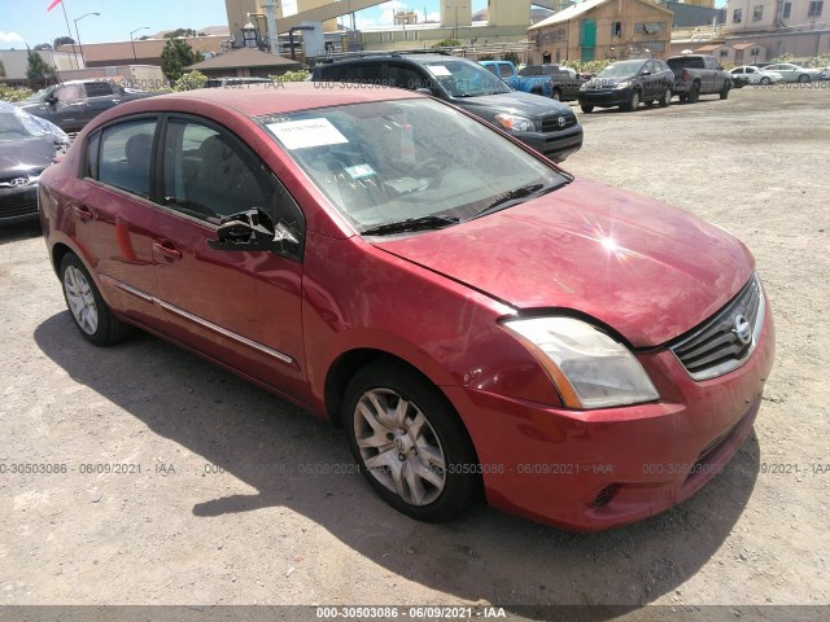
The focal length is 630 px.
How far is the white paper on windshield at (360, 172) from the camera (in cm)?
291.4
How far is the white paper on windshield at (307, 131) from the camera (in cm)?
299.4
